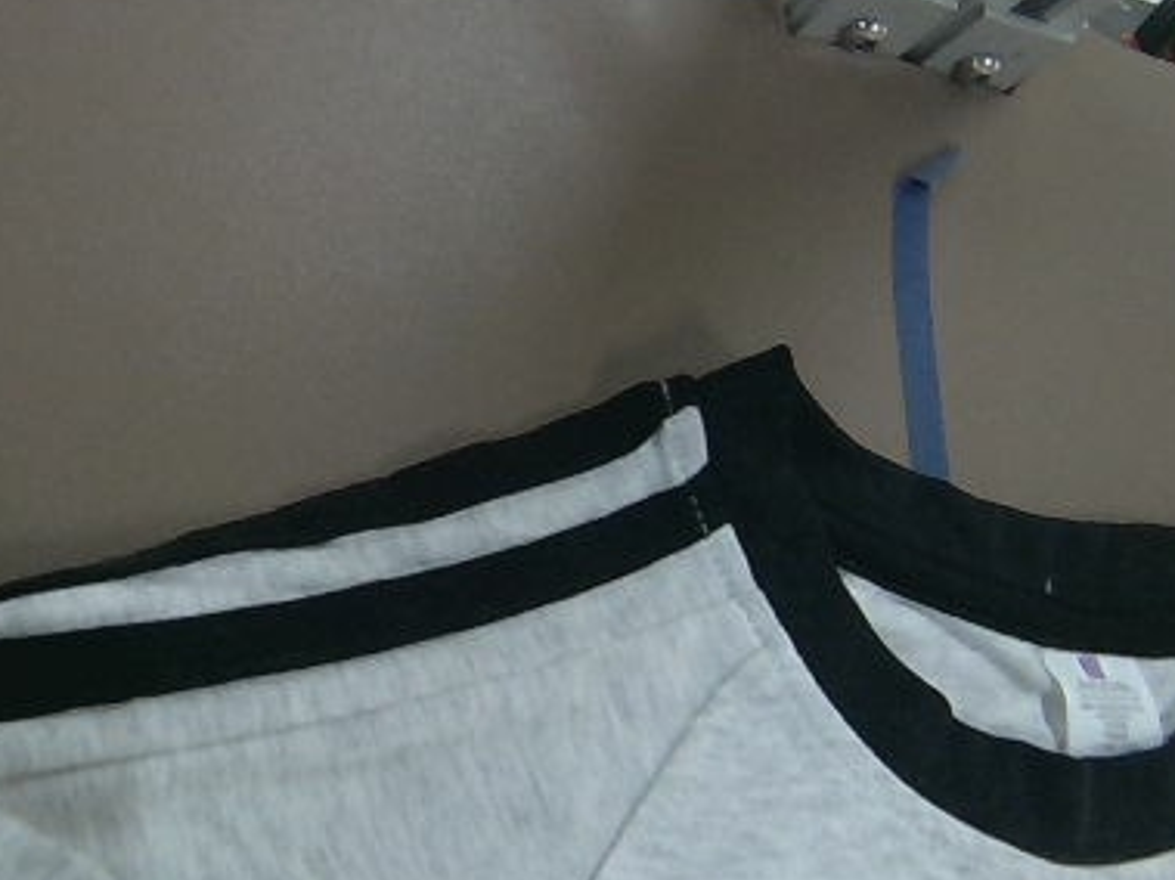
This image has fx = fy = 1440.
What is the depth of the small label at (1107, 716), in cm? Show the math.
True size ≈ 2.0 cm
Edges: (1094, 654), (1115, 751)
Size in pixels = √((1115 - 1094)² + (751 - 654)²) = 99 px
Depth = focal length × true size / size in pixels = 1440 × 2.0 / 99 = 29.1 cm
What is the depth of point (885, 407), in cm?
30.3
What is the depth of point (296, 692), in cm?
23.3
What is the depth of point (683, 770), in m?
0.256
